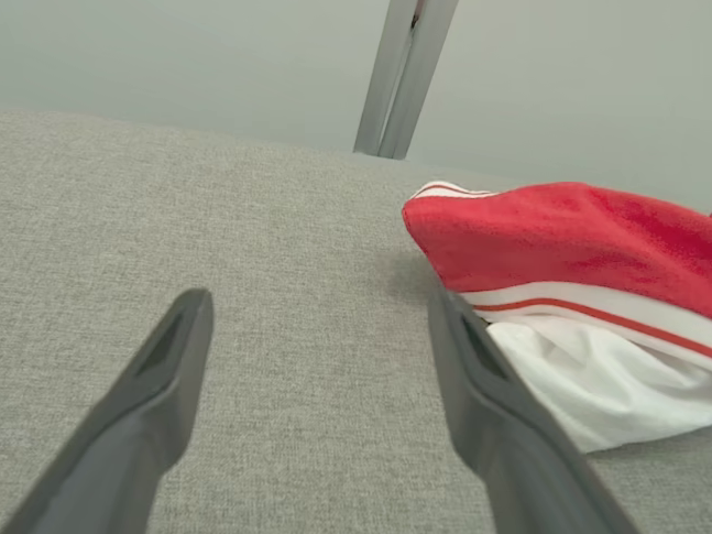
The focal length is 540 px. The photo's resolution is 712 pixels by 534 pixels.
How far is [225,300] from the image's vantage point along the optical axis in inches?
9.11

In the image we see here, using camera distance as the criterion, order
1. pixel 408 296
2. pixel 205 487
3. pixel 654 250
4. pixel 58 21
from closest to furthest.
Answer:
pixel 205 487 < pixel 654 250 < pixel 408 296 < pixel 58 21

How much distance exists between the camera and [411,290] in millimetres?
270

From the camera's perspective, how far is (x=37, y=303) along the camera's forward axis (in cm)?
20.5

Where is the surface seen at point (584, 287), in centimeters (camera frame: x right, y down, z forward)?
(9.4, 0.9, 22.8)

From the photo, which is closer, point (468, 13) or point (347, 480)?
point (347, 480)

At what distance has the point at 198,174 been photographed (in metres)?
0.32

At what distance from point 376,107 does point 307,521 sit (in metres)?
0.60

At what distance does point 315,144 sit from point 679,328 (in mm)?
559

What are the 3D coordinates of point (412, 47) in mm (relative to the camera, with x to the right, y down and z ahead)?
(67, -264, 656)

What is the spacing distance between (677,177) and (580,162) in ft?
0.52

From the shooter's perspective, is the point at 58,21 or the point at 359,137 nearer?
the point at 58,21

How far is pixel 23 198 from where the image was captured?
0.26 meters

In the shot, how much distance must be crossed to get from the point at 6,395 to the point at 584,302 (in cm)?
22.0

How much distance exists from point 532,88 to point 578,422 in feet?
1.94

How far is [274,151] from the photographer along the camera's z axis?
385 mm

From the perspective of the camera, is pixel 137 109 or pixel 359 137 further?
pixel 359 137

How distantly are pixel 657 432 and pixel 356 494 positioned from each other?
0.12 m

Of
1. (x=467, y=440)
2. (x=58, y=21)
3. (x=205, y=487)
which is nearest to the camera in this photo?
(x=467, y=440)

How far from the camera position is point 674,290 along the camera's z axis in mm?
217

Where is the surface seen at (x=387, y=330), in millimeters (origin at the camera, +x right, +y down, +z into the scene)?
(14, 28, 241)

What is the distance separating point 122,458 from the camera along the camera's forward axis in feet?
0.22

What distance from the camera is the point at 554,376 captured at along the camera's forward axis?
0.21 meters
